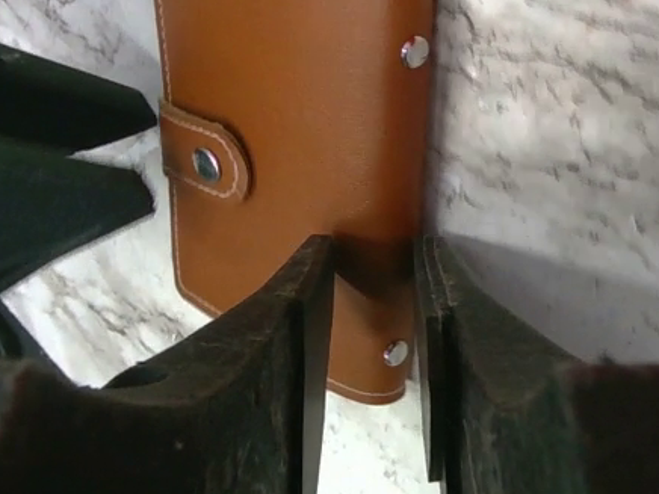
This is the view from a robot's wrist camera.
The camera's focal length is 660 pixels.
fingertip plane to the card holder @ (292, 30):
2.9 cm.
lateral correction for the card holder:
Left.
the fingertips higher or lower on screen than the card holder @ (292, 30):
Lower.
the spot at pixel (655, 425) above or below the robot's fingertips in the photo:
Below.
